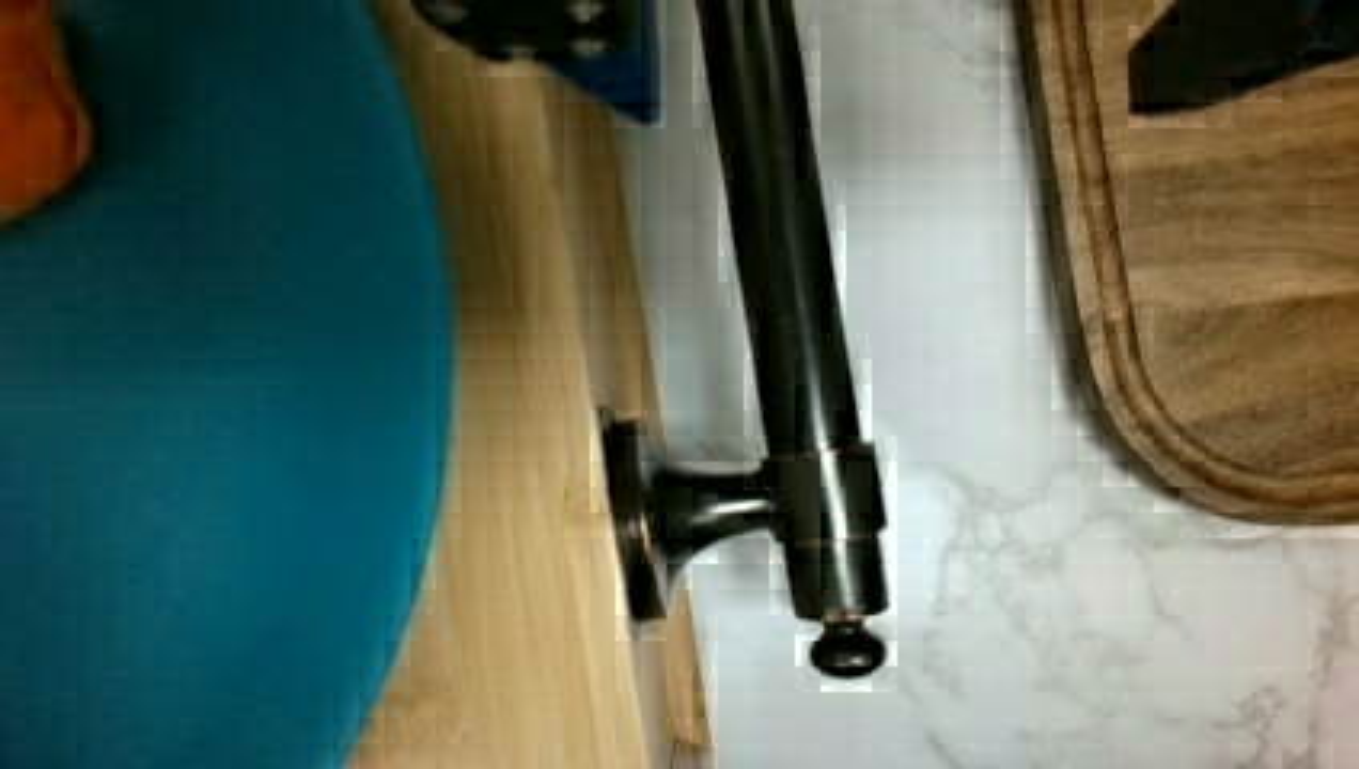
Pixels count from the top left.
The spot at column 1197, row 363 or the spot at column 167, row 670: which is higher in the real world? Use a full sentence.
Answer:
The one that's higher is the spot at column 167, row 670.
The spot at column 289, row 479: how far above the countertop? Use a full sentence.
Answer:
Measured up from the countertop, the spot at column 289, row 479 is at 140 mm.
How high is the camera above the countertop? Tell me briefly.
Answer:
The lens's height over the countertop is 302 mm.
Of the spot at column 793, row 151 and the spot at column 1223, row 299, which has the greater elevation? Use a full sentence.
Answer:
The one that's higher is the spot at column 793, row 151.
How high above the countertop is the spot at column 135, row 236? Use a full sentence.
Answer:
Measured up from the countertop, the spot at column 135, row 236 is at 137 mm.
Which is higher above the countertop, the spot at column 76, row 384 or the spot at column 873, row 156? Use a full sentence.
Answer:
Of the spot at column 76, row 384 and the spot at column 873, row 156, the spot at column 76, row 384 is higher.
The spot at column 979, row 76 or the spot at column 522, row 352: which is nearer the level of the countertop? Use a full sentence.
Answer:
Of the spot at column 979, row 76 and the spot at column 522, row 352, the spot at column 979, row 76 is lower.
